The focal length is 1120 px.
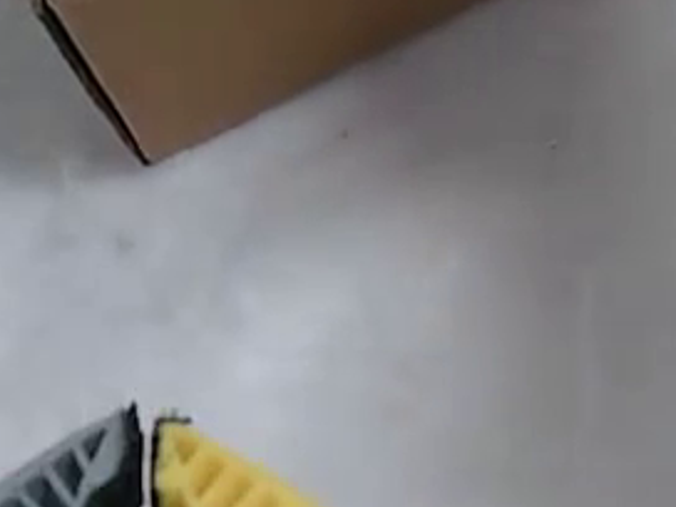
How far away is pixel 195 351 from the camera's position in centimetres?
18.7

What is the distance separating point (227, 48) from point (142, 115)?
0.02 meters

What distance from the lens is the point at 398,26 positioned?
20.0 cm

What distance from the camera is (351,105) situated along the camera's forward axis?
0.669 ft

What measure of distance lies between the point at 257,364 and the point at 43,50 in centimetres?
8.5

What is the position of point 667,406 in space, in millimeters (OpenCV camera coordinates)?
(48, 22, 170)

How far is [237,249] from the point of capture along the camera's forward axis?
194 mm

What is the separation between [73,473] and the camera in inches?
4.60

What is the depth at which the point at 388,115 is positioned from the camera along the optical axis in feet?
0.66

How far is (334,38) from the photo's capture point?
0.19 m

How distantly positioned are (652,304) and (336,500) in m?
0.06

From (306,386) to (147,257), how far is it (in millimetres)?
39

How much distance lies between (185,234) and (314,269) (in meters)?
0.03

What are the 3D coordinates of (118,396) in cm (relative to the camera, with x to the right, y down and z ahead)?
(-3.7, 2.4, 18.5)

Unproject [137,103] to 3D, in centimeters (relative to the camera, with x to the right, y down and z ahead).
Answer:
(-3.3, -2.5, 18.3)

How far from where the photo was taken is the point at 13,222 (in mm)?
205

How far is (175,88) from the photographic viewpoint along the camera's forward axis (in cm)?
18.4

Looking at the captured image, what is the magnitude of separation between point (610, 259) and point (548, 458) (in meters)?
0.03
